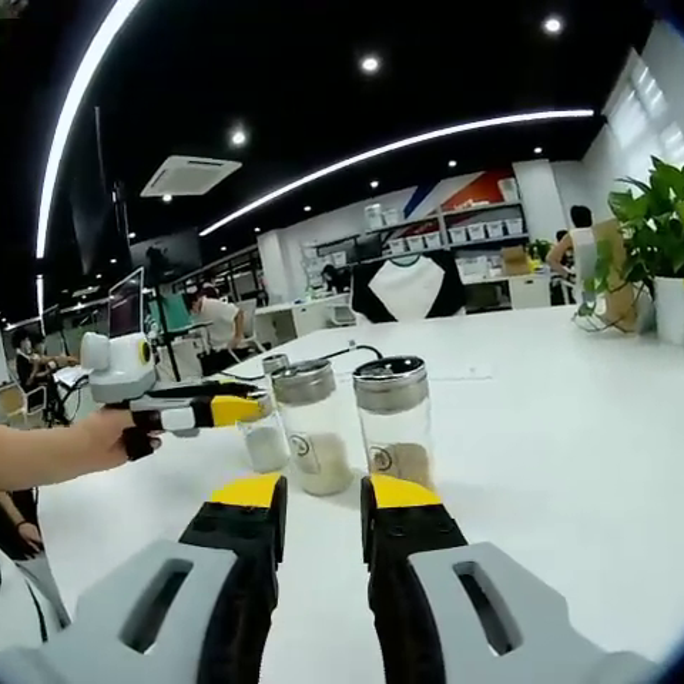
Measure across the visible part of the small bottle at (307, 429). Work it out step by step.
Actual size: about 4.2 cm
Opposite edges: (286, 434), (334, 425)
Apparent size = sqrt((334 - 286)^2 + (434 - 425)^2) = 49 px
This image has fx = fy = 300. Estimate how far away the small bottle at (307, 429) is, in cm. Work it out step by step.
Distance = focal length * actual size / apparent size = 300 * 4.2 / 49 = 25.7 cm
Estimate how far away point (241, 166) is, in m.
3.064
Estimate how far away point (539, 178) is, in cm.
335.4
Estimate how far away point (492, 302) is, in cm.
294.7
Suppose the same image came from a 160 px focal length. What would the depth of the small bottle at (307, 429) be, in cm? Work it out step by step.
Distance = focal length * actual size / apparent size = 160 * 4.2 / 49 = 13.7 cm
